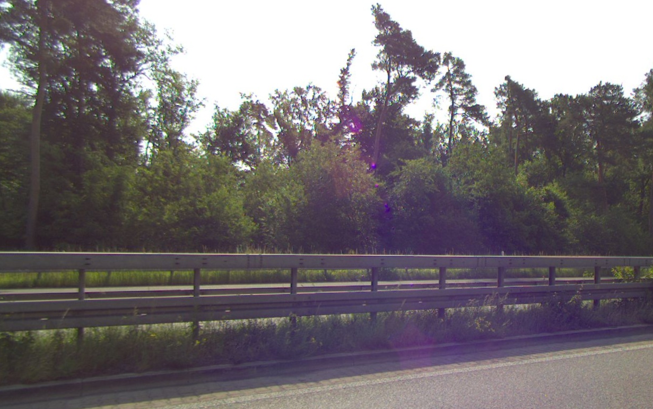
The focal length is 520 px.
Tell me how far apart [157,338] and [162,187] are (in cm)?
2921

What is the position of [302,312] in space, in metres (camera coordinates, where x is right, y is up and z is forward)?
(-0.33, -1.46, 7.38)

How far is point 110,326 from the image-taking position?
628 cm

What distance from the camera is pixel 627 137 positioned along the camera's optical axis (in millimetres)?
47375

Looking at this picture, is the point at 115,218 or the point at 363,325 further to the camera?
the point at 115,218

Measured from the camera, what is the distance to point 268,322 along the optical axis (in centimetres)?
748

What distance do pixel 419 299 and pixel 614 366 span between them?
10.0ft

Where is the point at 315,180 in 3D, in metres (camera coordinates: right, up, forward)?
(-0.67, 1.57, 37.71)

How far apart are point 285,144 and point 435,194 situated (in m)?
22.2

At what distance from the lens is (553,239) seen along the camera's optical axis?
44.5 m

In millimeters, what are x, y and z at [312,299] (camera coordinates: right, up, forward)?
(-196, -1310, 7506)

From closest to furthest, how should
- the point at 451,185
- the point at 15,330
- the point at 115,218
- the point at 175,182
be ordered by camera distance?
the point at 15,330, the point at 115,218, the point at 175,182, the point at 451,185

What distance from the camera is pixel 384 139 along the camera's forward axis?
50.0m

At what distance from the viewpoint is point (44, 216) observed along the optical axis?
3199 cm

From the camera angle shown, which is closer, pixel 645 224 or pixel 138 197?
pixel 138 197

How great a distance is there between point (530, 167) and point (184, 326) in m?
67.1

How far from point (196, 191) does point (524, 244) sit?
85.4ft

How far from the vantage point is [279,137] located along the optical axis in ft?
188

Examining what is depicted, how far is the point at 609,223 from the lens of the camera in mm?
47402

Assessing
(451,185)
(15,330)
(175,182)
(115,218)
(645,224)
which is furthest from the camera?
(645,224)

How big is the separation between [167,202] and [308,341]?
26.8 meters

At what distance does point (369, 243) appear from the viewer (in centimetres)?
3579

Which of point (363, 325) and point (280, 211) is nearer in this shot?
point (363, 325)
